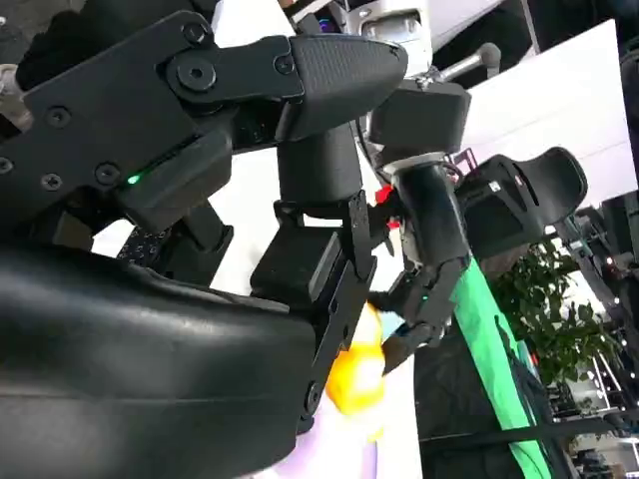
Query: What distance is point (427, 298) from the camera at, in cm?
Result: 25.2
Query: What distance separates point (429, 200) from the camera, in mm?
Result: 246
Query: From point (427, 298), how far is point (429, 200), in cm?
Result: 6.4
